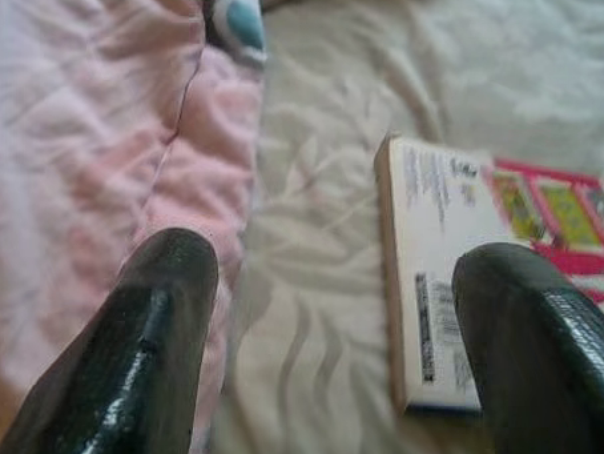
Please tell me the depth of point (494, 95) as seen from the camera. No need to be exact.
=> 15 inches
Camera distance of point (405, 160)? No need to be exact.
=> 12 inches
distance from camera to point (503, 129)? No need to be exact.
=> 14 inches
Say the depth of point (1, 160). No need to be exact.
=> 8 inches
